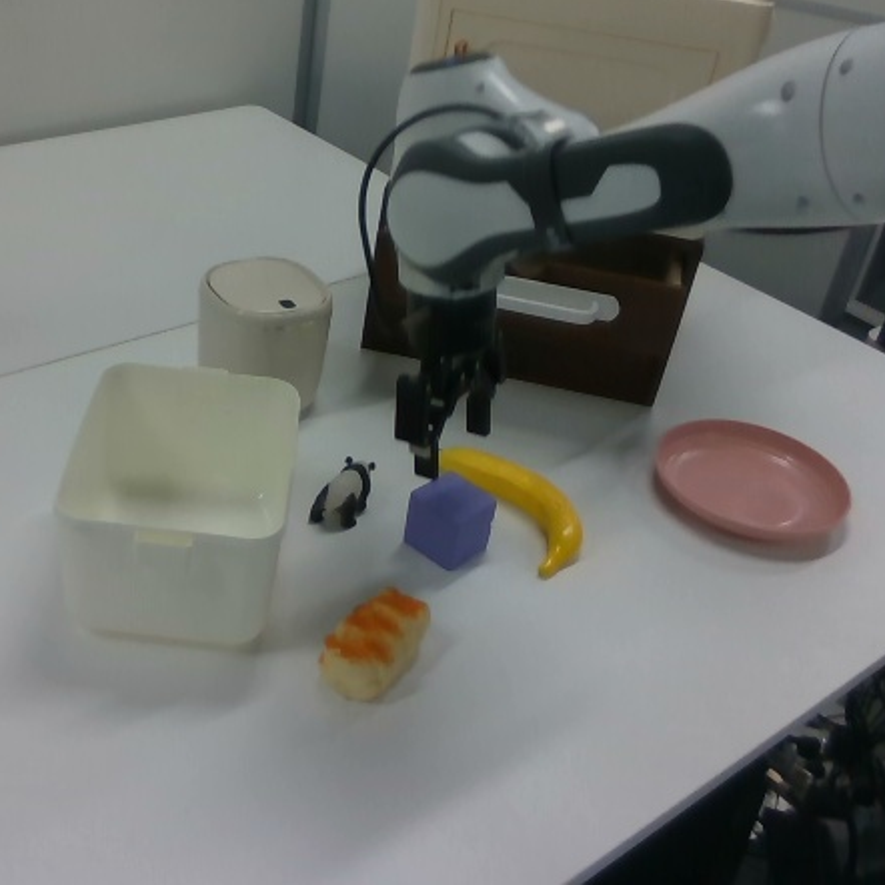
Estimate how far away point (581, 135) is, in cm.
87.9
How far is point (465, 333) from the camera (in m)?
1.004
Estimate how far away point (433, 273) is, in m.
0.860
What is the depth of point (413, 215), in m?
0.837
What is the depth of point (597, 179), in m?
0.742
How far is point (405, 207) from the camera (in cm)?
84.1
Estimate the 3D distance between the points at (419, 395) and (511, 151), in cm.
23.6
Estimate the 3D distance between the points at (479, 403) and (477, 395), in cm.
0.8
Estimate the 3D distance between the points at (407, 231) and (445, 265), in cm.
3.5
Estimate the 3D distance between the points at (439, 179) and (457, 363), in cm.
25.2
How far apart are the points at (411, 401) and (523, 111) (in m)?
0.253
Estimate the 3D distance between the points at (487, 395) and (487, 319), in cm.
11.1
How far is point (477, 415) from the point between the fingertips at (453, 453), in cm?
4.7
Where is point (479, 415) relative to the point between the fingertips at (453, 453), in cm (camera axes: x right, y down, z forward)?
2.6, -3.4, 1.9
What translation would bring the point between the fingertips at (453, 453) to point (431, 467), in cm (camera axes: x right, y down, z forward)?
-2.5, 1.0, -4.3
